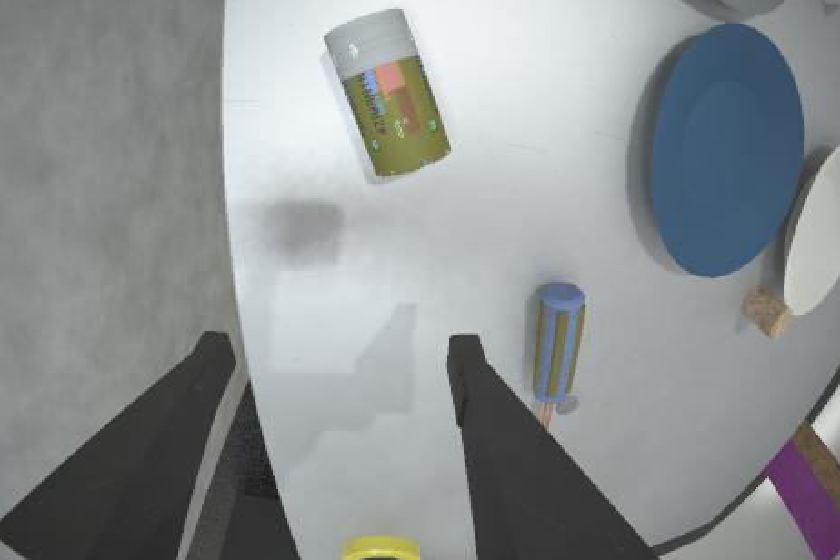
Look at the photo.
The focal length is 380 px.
end effector lateral offset to the plate located at (813, 231): right by 0.383 m
wrist-cam fingertip alignment to the coin located at (568, 406): right by 0.150 m, then down by 0.119 m
side shift to align with the plate located at (726, 150): right by 0.220 m
jaw tips to the plate located at (726, 150) forward along the tool axis: 0.067 m
gripper advance to level with the cylinder located at (766, 311): 0.043 m
